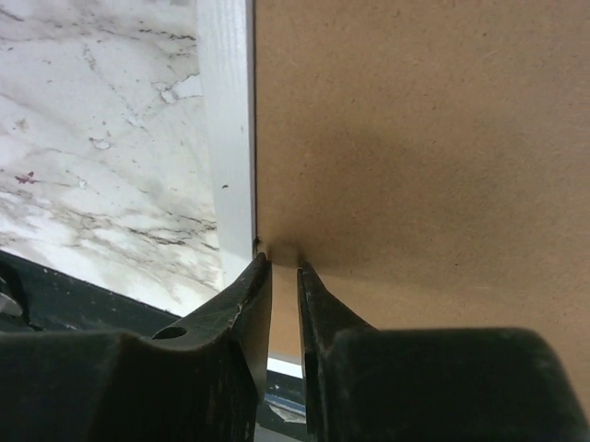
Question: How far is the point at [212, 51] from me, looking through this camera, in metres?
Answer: 0.115 m.

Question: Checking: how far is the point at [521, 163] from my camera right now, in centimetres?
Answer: 11.2 cm.

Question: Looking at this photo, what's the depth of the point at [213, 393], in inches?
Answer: 2.5 in.

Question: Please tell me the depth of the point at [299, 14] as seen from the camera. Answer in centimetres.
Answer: 10.3 cm.

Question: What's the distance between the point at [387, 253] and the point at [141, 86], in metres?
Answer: 0.114 m.

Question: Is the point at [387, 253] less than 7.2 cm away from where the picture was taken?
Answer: No.

